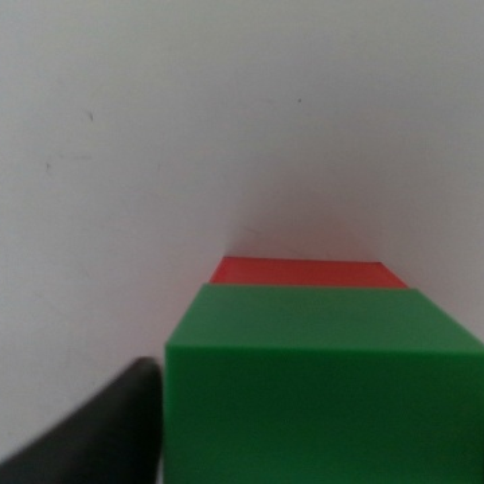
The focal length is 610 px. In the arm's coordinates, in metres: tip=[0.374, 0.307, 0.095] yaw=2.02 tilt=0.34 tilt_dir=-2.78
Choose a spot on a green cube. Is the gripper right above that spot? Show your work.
Green cube: pixel (330, 378)
Where the gripper would land: (309, 409)
Error right in the image: about 0.000 m
Error up in the image: about 0.014 m
Image right, in the arm's axes = (cos(yaw), sin(yaw)) = (cos(2.02), sin(2.02)) = (-0.434, 0.901)
Image up, in the arm's axes = (-sin(yaw), cos(yaw)) = (-0.901, -0.434)
Move = error right * image right + error up * image up = 0.000 * (-0.434, 0.901) + 0.014 * (-0.901, -0.434) = (-0.013, -0.006) m
Goal = tip + move = (0.374, 0.307) + (-0.013, -0.006) = (0.361, 0.301) m
Length of the move = sqrt((-0.013)^2 + (-0.006)^2) = 0.014 m
Lined up (within 0.02 m)? 0.014 < 0.02, so yes
